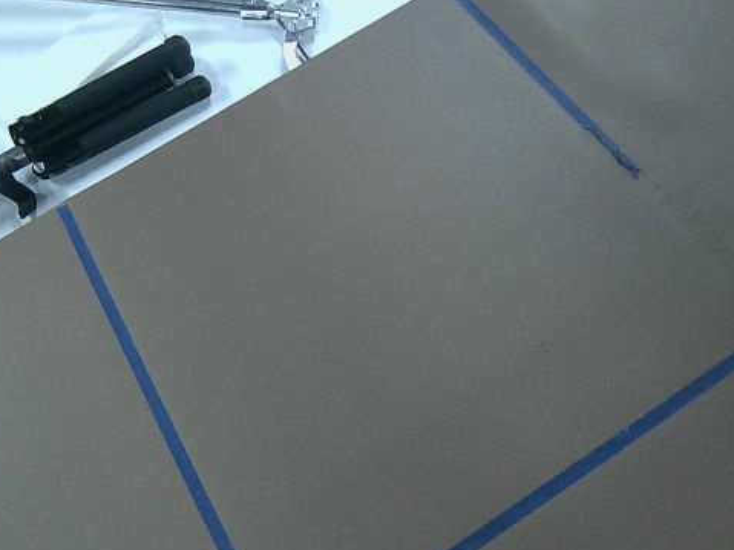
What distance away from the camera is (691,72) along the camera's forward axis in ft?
2.005

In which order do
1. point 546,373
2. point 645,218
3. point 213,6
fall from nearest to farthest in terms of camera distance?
point 546,373, point 645,218, point 213,6

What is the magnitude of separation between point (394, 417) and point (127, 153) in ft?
1.388

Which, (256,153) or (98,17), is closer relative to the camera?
(256,153)

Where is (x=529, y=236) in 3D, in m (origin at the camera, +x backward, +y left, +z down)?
(-0.566, -0.127, -0.030)

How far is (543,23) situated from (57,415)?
1.739 feet

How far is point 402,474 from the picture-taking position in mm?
503

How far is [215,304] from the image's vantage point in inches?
22.29

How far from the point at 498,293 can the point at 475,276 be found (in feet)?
0.071

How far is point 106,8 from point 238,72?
210mm

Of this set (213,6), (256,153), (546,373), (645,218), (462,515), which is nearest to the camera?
(462,515)

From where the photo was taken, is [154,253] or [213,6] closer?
[154,253]

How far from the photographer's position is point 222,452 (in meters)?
0.519

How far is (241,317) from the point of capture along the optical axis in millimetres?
559

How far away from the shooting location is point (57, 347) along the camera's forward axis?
563mm

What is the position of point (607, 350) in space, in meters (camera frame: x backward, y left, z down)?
(-0.526, -0.172, 0.053)

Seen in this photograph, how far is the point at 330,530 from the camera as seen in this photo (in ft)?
1.617

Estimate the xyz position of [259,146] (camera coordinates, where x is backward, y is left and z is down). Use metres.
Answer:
(-0.621, 0.095, -0.114)

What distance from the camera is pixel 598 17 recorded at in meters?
0.643

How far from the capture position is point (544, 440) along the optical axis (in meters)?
0.505

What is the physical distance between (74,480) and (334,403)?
0.658ft

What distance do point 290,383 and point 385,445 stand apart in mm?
83
